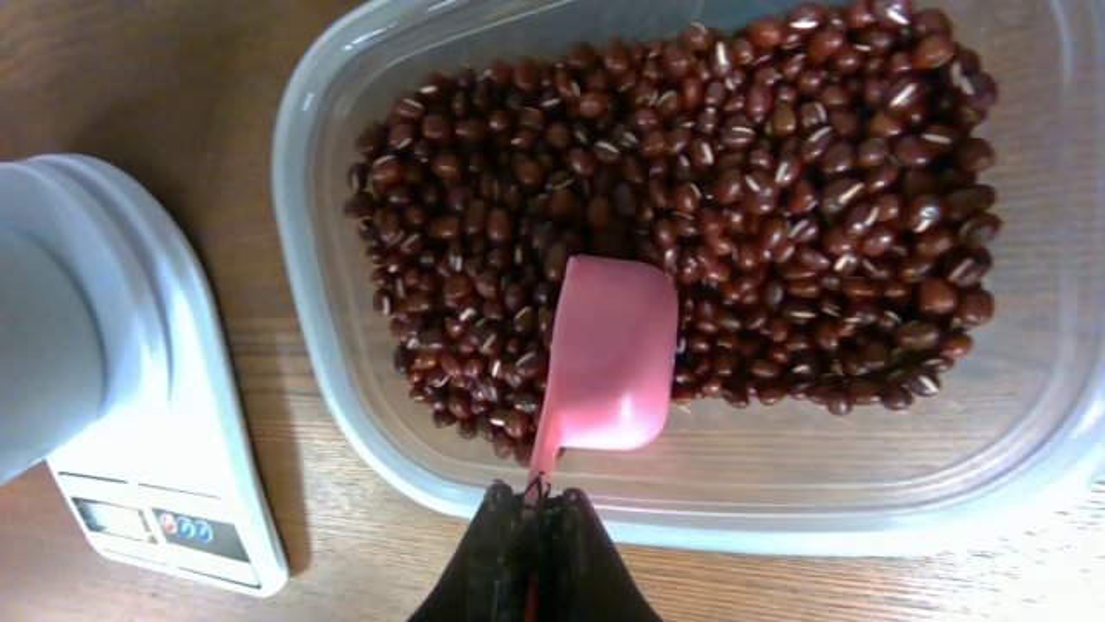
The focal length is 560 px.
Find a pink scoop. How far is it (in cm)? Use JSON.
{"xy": [612, 356], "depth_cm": 11.1}
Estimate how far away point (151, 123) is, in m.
0.253
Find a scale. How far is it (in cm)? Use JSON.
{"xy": [156, 474], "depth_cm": 27.7}
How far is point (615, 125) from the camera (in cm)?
13.1
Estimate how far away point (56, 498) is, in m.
0.372
